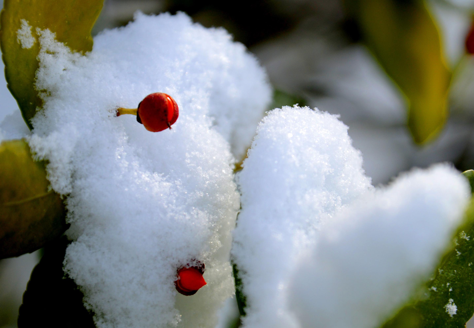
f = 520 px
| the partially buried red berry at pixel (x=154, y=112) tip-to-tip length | 0.012 metres |
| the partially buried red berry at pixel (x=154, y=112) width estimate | 0.007 metres |
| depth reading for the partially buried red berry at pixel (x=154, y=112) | 0.099 metres |
